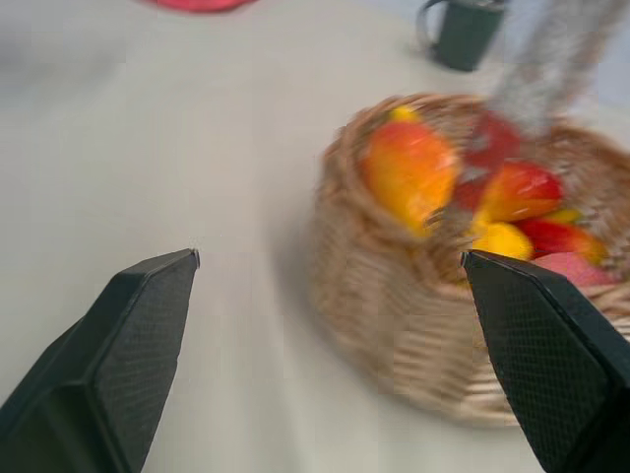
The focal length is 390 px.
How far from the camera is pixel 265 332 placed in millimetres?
236

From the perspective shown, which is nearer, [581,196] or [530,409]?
[530,409]

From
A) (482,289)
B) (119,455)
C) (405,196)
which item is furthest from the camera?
(405,196)

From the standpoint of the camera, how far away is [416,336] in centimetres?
17.8

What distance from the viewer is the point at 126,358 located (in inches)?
2.48

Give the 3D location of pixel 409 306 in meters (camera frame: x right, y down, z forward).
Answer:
(0.043, 0.031, 0.167)

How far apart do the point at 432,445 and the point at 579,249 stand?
0.147 m

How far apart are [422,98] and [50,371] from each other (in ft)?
0.877

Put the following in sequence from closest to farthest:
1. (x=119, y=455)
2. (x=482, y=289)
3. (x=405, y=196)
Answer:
(x=119, y=455) < (x=482, y=289) < (x=405, y=196)

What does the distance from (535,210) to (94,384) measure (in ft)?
0.885

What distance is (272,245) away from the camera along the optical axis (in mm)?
288

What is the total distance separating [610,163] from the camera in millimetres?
251

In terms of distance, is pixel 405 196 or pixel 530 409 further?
pixel 405 196

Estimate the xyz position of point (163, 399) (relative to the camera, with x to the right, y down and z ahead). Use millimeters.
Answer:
(-30, 33, 78)

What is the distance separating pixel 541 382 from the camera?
69 millimetres

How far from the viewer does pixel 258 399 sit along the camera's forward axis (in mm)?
207

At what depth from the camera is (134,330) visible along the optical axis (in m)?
0.066

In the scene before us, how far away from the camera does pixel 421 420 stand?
20.2cm

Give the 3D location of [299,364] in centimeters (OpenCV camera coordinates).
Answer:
(-0.6, 7.4, 22.2)

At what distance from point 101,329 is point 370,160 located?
189mm

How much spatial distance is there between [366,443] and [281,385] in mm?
53

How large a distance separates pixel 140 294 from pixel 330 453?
16.1cm

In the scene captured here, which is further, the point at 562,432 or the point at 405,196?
the point at 405,196
